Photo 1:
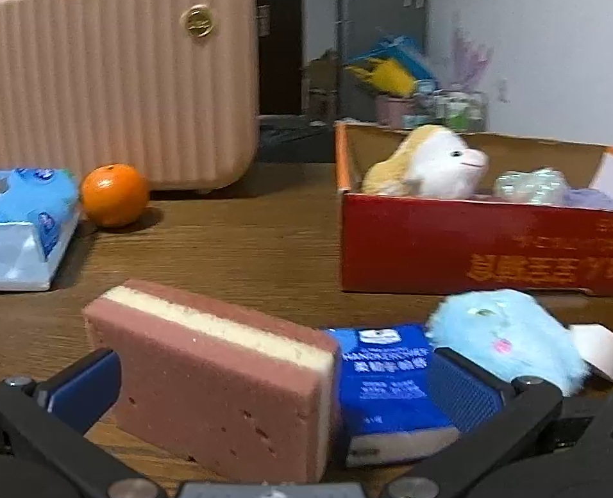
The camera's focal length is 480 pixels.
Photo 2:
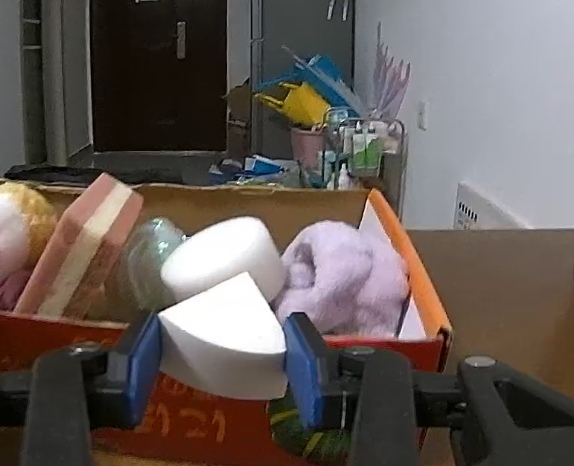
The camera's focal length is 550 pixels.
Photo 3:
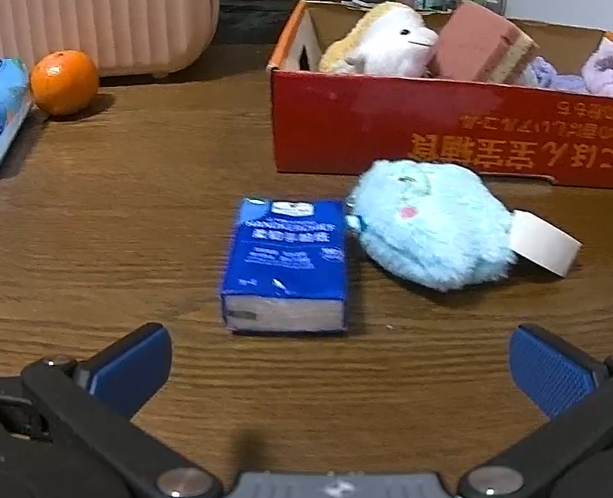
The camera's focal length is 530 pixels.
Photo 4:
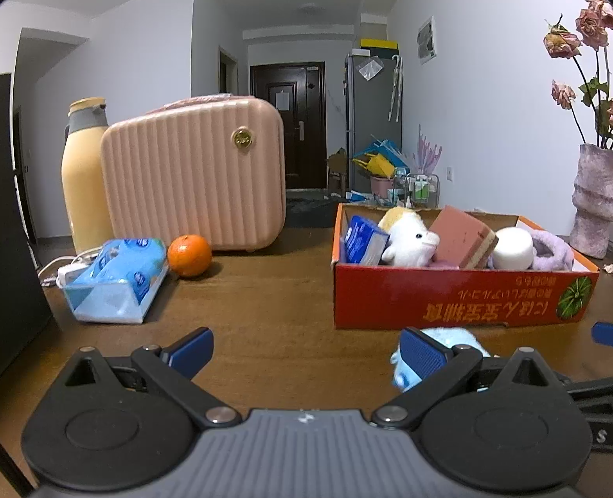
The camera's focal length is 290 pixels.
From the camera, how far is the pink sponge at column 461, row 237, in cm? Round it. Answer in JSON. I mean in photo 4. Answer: {"answer_cm": 30}
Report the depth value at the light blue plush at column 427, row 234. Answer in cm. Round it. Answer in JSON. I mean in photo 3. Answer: {"answer_cm": 24}
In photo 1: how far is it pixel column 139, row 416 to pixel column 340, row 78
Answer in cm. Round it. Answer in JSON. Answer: {"answer_cm": 300}
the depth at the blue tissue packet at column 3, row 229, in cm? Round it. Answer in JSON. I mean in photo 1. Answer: {"answer_cm": 28}
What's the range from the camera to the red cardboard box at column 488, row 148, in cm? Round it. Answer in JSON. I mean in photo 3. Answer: {"answer_cm": 32}
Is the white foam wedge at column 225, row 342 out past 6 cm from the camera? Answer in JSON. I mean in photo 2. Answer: {"answer": true}
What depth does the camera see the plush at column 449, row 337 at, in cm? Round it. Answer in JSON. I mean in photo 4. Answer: {"answer_cm": 20}
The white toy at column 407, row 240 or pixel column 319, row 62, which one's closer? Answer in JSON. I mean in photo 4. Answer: {"answer": "white toy at column 407, row 240"}
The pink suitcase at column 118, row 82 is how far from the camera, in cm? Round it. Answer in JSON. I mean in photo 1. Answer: {"answer_cm": 42}
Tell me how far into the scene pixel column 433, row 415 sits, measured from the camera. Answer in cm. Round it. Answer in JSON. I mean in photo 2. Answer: {"answer_cm": 9}
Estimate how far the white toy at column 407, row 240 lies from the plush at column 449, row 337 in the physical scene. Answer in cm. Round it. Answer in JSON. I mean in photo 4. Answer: {"answer_cm": 12}
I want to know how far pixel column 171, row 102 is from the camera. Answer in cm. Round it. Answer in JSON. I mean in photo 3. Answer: {"answer_cm": 45}
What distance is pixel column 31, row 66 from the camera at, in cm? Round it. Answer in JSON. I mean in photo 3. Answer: {"answer_cm": 46}
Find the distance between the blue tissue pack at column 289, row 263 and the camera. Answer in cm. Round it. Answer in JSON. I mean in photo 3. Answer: {"answer_cm": 23}
